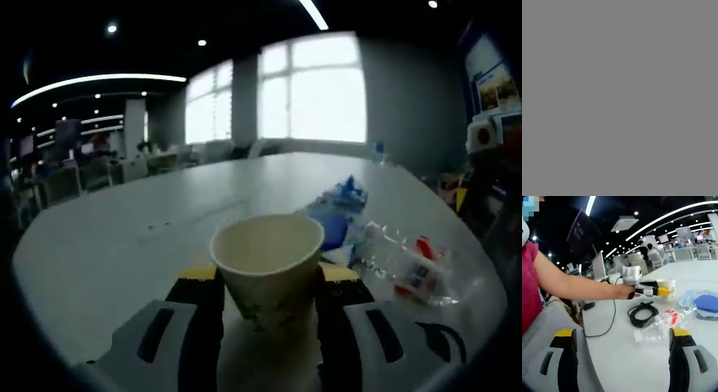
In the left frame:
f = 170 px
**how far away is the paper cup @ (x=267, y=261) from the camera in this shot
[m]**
Maybe 0.125 metres.

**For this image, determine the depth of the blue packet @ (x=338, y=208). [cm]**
It's 31.9 centimetres away.

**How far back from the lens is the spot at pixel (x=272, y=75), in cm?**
Depth: 244.8 centimetres.

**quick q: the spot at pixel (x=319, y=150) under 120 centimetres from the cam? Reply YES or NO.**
NO

